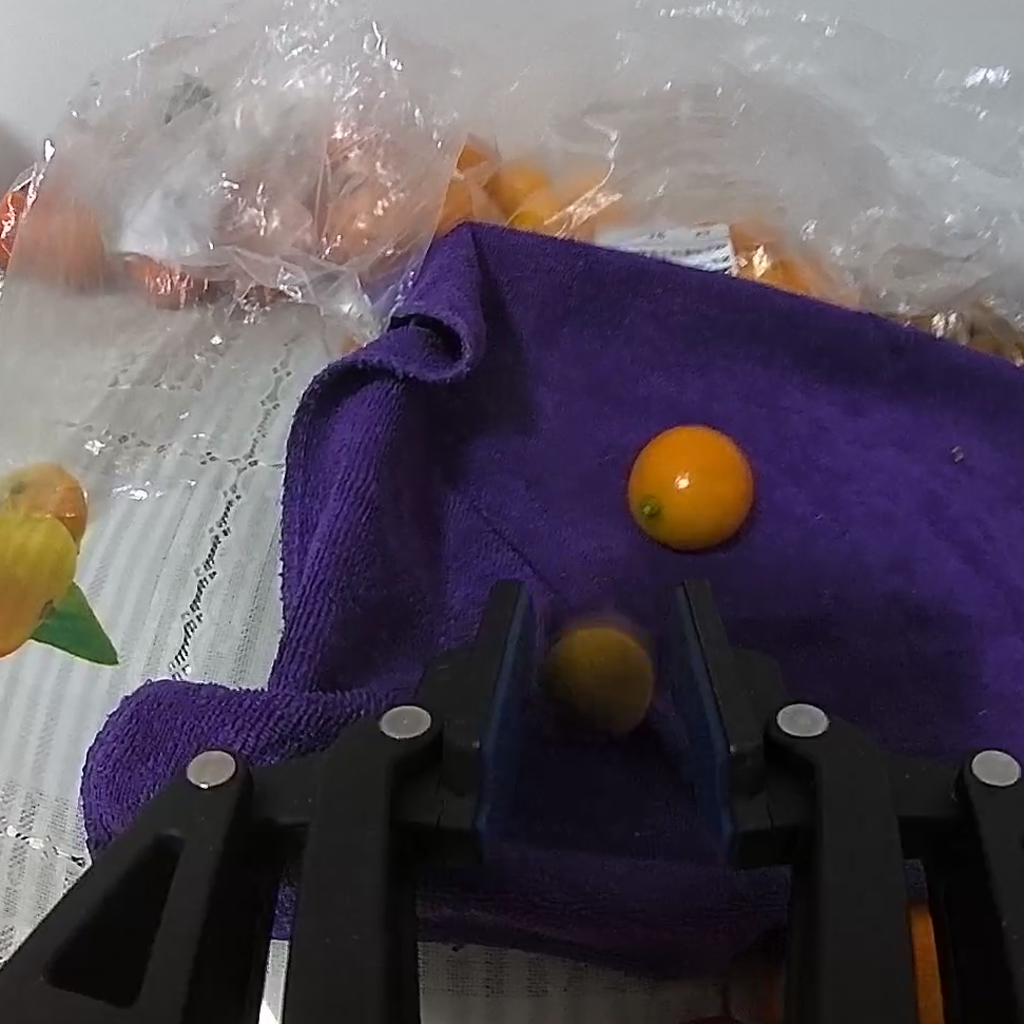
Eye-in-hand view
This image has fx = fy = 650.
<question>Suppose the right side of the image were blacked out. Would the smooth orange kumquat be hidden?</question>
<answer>yes</answer>
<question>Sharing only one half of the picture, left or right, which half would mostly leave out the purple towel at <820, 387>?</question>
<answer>left</answer>
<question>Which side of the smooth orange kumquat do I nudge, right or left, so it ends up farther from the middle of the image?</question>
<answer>left</answer>
